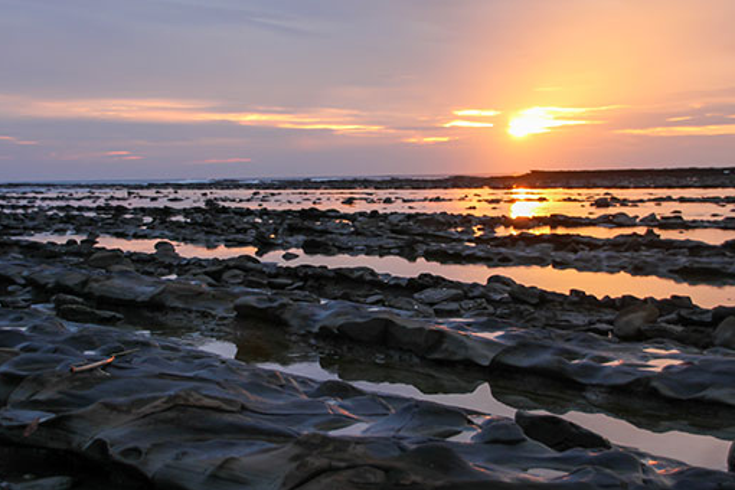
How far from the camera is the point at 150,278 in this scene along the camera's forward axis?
10981 millimetres

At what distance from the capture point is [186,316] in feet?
31.0

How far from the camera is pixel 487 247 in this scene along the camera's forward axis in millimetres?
17241

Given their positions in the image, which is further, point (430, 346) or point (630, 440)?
point (430, 346)

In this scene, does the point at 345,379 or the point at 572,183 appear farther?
the point at 572,183

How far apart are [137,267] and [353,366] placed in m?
8.23

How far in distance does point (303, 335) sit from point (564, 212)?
23880 mm

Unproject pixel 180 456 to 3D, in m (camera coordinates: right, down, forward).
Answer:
(-1.03, 1.17, 3.87)

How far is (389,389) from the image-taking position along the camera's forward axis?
240 inches

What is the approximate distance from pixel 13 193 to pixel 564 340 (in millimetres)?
70365

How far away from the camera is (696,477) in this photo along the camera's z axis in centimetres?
338

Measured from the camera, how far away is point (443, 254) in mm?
16555

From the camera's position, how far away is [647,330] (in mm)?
7707

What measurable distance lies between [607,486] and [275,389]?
2.61 meters

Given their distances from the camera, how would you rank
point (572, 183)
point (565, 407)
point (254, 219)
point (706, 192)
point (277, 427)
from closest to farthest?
point (277, 427) → point (565, 407) → point (254, 219) → point (706, 192) → point (572, 183)

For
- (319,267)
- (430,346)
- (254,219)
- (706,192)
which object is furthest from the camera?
(706,192)

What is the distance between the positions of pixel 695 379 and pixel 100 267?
11.3m

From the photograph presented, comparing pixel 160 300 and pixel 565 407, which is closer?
pixel 565 407

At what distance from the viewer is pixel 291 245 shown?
61.9 ft

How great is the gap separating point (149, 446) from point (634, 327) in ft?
18.6

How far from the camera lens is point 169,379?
506 cm

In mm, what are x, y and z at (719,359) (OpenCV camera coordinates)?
(3034, 987, 5897)

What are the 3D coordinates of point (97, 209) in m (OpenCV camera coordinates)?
(-13.43, -1.76, 34.82)
